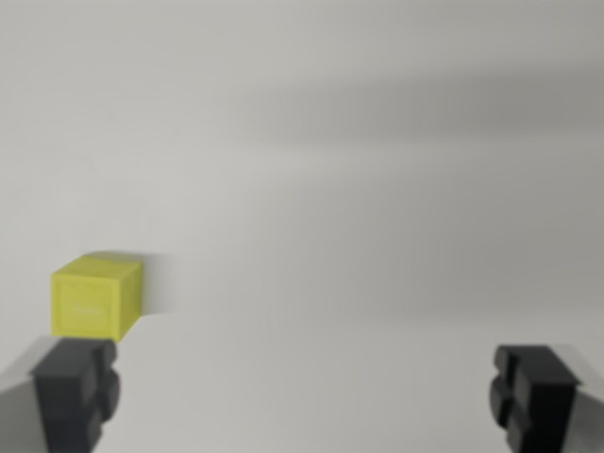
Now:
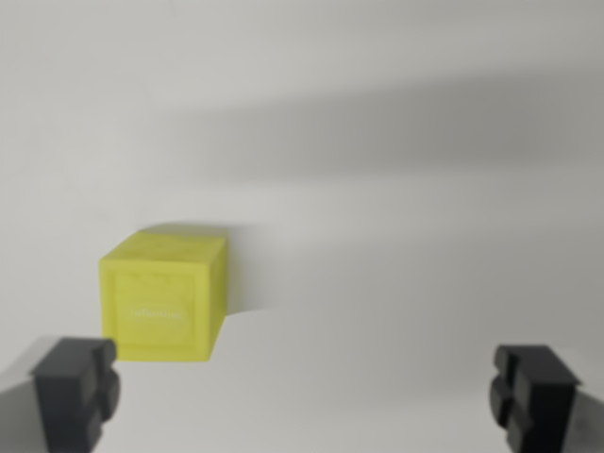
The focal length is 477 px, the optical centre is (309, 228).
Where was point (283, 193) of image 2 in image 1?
[181, 234]
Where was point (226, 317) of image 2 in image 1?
[139, 317]
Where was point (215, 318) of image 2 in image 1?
[128, 316]
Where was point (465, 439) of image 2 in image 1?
[310, 411]
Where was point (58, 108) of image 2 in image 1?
[33, 173]
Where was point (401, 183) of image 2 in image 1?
[261, 231]
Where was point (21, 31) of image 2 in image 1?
[10, 123]
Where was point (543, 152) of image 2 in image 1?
[353, 214]
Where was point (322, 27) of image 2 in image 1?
[207, 130]
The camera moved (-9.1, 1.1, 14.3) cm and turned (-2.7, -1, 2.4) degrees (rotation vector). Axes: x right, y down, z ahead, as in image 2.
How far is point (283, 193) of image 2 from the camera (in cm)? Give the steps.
In image 1: (181, 234)
Lens distortion: small
With the camera's turn undone = (181, 234) rotated by (2.7, 1, -2.4) degrees = (190, 217)
Shift in x = 190 - 283 = -93 px
Pixels from centre = 190 - 309 = -119 px
Depth = (focal length * move right - pixels from centre * move ahead) / shift = (477 * (-9.1) - (-119) * 14.3) / (-93) = (-4340.7 - (-1701.7)) / (-93) = -2639 / (-93) = 28.4 cm
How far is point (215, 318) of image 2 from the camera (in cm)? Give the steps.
In image 1: (128, 316)
Lens distortion: small
With the camera's turn undone = (128, 316) rotated by (2.7, 1, -2.4) degrees = (142, 300)
Shift in x = 142 - 215 = -73 px
Pixels from centre = 142 - 309 = -167 px
Depth = (focal length * move right - pixels from centre * move ahead) / shift = (477 * (-9.1) - (-167) * 14.3) / (-73) = (-4340.7 - (-2388.1)) / (-73) = -1952.6 / (-73) = 26.7 cm
